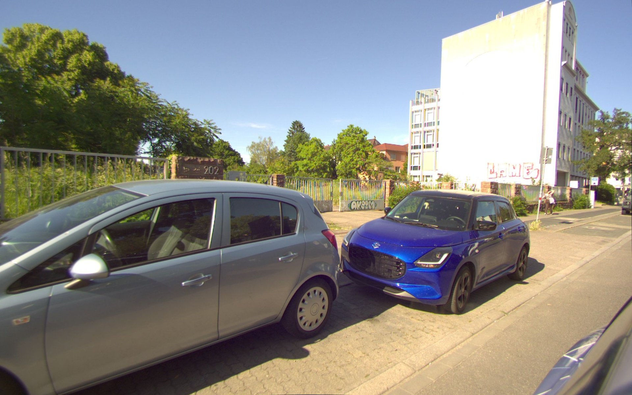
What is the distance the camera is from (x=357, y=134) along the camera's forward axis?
208 ft

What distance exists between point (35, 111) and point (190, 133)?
6.88 meters

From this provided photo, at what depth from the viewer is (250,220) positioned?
2.90 m

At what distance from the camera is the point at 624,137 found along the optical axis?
1398 inches

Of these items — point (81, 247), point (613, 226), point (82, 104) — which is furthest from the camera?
point (613, 226)

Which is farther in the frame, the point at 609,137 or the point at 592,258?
the point at 609,137

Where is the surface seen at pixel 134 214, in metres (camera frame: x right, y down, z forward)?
(-1.19, 0.14, 2.19)

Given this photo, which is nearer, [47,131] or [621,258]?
[621,258]

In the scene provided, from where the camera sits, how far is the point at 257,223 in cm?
288

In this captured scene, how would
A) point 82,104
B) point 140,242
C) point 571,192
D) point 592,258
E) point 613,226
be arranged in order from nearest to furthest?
point 140,242
point 592,258
point 82,104
point 613,226
point 571,192

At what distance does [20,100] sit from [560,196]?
114ft

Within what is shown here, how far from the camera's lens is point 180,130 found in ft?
49.4

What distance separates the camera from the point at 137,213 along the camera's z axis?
223 cm

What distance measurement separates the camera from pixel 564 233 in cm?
1179

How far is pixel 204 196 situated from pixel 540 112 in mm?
43843

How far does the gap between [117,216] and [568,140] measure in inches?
1944

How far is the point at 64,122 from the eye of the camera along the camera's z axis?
15.8 meters

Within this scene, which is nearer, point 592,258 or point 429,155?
point 592,258

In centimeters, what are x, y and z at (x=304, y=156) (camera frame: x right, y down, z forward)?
(-160, -815, 7383)

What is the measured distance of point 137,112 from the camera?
13125 mm

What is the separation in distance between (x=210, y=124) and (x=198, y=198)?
1484 centimetres

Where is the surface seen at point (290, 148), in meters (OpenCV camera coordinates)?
(-5.04, -10.21, 77.04)

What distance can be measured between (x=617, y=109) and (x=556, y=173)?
456 inches
